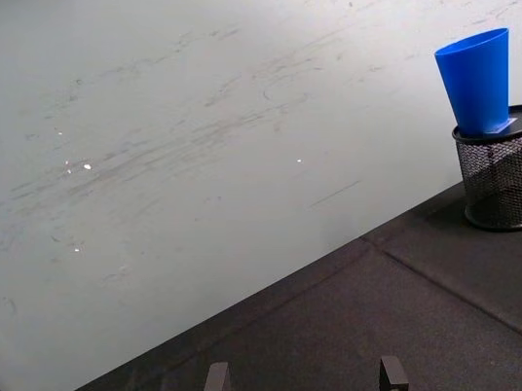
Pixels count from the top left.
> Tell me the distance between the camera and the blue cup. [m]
0.339
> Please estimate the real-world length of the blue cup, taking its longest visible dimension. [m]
0.103
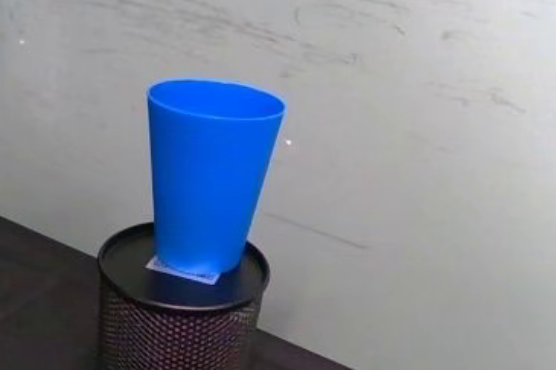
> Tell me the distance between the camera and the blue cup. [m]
0.258
